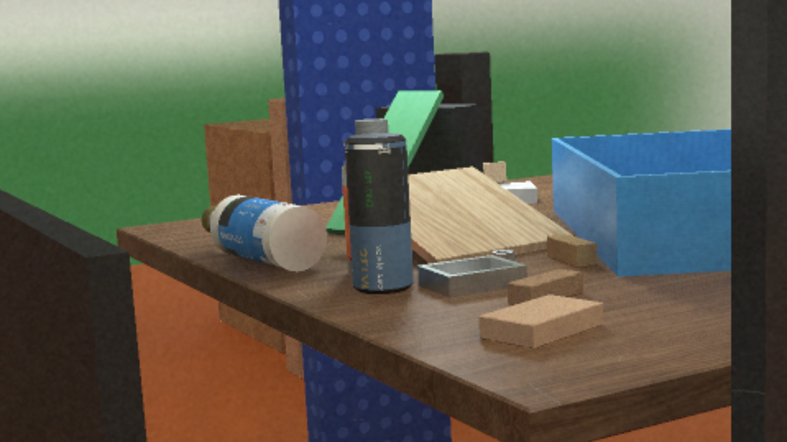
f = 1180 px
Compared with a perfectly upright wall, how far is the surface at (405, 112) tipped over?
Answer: ~49 degrees
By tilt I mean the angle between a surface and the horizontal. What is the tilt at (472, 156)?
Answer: ~90 degrees
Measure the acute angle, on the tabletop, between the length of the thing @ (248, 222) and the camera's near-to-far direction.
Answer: ~34 degrees
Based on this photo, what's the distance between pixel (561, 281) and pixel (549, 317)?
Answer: ~5.1 inches
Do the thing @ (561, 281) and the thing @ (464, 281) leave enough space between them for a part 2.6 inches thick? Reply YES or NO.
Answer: NO
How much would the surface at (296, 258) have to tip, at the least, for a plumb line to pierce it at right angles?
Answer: ~90 degrees
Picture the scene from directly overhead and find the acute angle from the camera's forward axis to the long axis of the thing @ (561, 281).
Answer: ~47 degrees
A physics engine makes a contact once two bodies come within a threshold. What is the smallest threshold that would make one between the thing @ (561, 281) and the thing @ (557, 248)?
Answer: ~3.5 inches
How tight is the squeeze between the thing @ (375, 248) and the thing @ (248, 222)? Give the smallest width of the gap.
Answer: ~3.9 inches
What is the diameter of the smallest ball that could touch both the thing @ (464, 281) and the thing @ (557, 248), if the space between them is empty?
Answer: ~3.0 inches
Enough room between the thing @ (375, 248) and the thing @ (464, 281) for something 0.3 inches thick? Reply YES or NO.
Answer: NO
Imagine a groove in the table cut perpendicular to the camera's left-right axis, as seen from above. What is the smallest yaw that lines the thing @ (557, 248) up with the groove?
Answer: ~18 degrees
